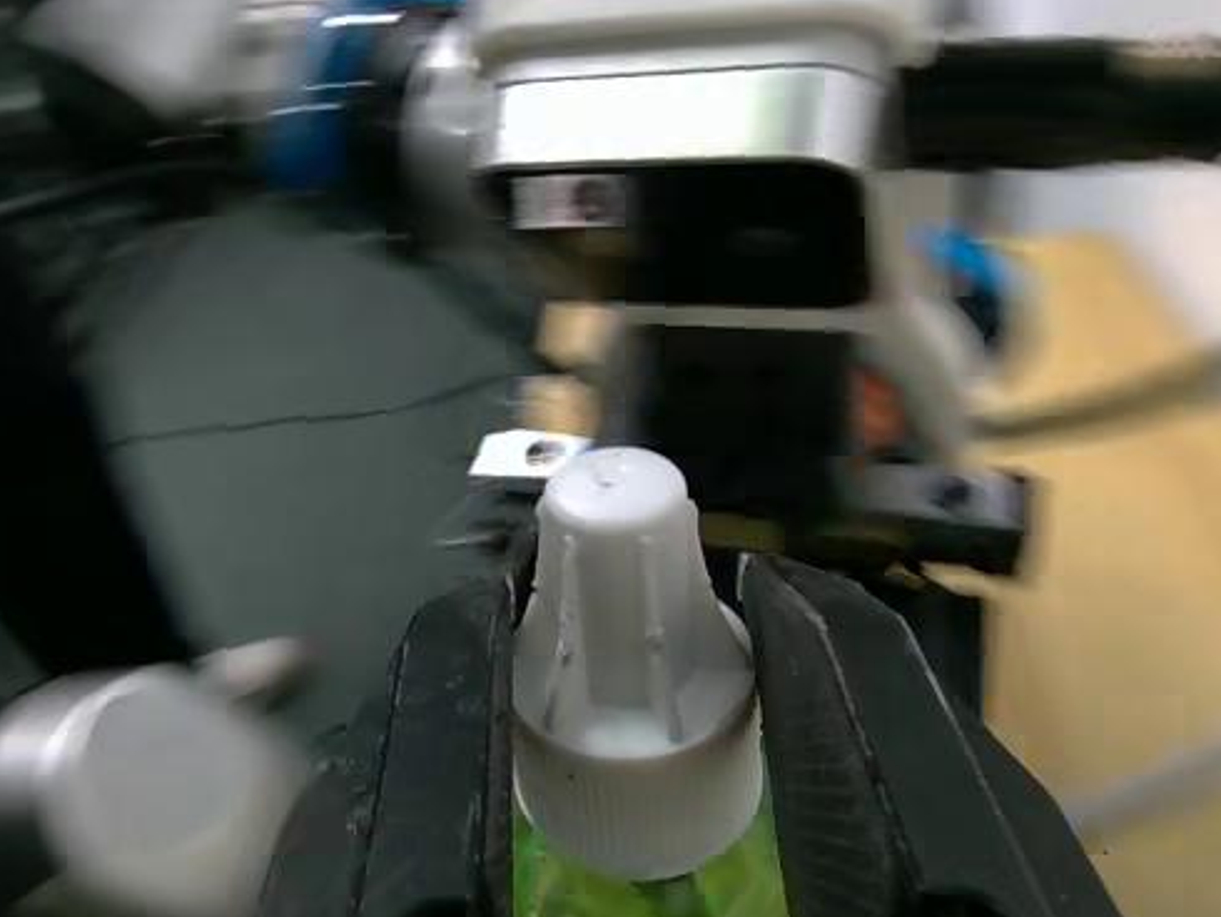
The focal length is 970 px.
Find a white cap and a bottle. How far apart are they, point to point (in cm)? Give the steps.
White cap: pixel (636, 733), depth ≈ 9.1 cm
Bottle: pixel (649, 813), depth ≈ 9.6 cm
Gap in the image plane ≈ 0.9 cm
Depth gap = 9.6 - 9.1 = 0.5 cm
Straight-line distance = √(gap in the image plane² + depth gap²) = √(0.9² + 0.5²) = 1.0 cm
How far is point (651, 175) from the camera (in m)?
0.103
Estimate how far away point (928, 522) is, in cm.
14.0
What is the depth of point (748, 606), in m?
0.096
